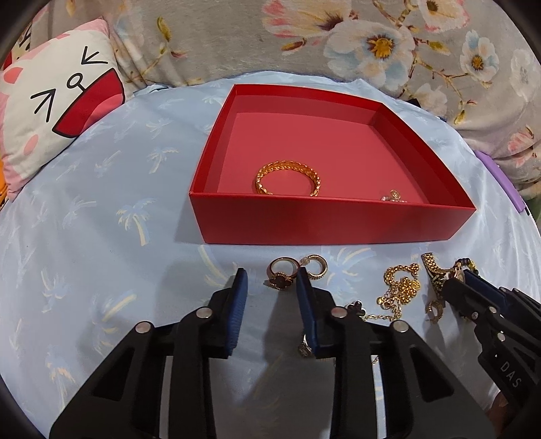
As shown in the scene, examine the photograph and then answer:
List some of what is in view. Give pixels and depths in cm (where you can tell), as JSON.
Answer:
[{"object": "red box", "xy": [338, 223], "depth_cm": 12.8}, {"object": "small hoop", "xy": [434, 309]}, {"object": "hoop earring", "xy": [316, 268]}, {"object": "dark clover", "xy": [279, 279], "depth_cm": 12.6}, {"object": "gold bangle", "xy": [287, 179]}, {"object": "pale blue palm-print cloth", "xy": [101, 220], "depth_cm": 14.7}]

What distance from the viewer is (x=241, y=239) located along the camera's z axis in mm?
139

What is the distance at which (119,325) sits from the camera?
0.095 metres

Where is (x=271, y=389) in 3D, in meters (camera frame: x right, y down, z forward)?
(0.000, 0.093, 0.085)

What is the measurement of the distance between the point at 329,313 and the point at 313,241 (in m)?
0.072

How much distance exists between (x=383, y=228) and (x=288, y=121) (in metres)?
0.210

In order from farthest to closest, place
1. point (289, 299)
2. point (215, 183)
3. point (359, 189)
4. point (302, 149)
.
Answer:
point (302, 149), point (359, 189), point (215, 183), point (289, 299)

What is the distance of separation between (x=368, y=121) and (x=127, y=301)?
1.291 feet

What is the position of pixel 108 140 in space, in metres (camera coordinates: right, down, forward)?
(-0.261, -0.127, 0.241)

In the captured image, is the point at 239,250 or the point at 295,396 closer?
the point at 295,396

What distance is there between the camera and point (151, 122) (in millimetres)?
260

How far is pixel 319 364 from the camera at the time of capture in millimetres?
95

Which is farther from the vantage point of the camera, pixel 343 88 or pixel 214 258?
pixel 343 88

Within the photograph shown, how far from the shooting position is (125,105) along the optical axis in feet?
0.942

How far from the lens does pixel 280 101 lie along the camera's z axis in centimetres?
27.9

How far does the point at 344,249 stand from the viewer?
148 millimetres

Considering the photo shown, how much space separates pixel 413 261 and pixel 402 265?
0.015 m

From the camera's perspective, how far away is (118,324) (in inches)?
3.77
